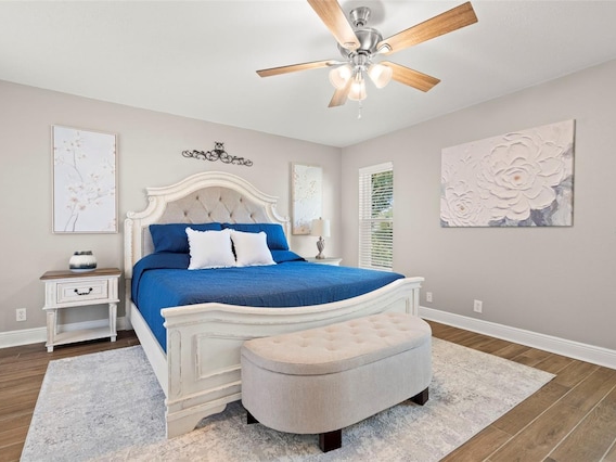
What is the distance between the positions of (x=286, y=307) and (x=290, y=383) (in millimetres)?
539

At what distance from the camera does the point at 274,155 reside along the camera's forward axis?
452 centimetres

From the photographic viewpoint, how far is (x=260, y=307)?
188 cm

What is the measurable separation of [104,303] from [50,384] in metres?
0.95

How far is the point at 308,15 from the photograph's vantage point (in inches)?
77.1

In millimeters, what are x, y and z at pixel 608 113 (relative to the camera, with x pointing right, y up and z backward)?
(2422, 948, -2539)

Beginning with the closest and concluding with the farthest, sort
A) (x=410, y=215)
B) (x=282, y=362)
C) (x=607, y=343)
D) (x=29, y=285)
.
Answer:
1. (x=282, y=362)
2. (x=607, y=343)
3. (x=29, y=285)
4. (x=410, y=215)

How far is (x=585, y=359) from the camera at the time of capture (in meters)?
2.64

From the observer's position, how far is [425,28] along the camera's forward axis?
65.8 inches

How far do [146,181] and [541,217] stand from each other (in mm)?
4065

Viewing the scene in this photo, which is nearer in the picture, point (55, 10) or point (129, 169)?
point (55, 10)

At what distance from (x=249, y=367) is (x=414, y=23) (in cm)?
232

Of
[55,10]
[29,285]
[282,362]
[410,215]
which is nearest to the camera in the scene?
[282,362]

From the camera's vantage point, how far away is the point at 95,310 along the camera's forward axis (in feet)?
10.7

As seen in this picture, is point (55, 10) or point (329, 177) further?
point (329, 177)

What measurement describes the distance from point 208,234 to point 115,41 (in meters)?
1.75

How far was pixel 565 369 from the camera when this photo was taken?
2.48 metres

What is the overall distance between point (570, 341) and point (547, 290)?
0.45m

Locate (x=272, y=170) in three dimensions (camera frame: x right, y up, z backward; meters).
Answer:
(-0.50, 0.86, -4.50)

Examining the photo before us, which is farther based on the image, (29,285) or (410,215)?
(410,215)

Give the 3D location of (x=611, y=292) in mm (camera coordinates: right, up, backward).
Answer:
(2431, -490, -2530)

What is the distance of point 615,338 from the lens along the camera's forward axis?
98.5 inches

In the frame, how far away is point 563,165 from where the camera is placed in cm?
275
